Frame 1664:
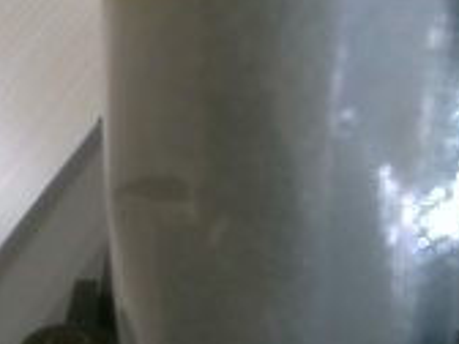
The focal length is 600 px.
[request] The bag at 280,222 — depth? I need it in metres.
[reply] 0.058 m
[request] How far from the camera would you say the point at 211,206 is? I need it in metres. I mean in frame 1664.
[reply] 0.059 m
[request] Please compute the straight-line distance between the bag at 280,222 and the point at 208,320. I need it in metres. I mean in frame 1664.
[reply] 0.013 m
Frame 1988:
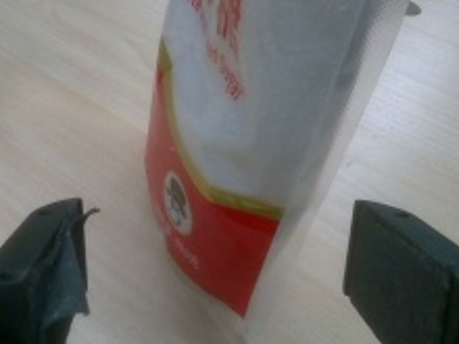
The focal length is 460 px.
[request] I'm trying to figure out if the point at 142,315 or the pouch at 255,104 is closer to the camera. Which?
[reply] the pouch at 255,104
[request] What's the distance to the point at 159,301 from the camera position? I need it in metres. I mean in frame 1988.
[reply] 0.168 m
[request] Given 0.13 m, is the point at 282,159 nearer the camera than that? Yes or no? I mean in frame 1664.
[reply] yes
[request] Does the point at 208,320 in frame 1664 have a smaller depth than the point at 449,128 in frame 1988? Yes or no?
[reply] yes
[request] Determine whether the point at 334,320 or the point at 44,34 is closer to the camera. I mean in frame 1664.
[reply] the point at 334,320
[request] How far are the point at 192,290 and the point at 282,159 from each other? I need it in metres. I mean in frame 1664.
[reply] 0.016 m
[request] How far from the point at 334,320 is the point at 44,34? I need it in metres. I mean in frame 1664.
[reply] 0.399 m
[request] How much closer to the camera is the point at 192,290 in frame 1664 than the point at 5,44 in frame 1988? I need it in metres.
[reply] 0.221 m
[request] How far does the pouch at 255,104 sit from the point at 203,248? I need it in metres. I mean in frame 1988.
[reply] 0.059 m
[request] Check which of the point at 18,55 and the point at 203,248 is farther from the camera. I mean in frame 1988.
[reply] the point at 18,55
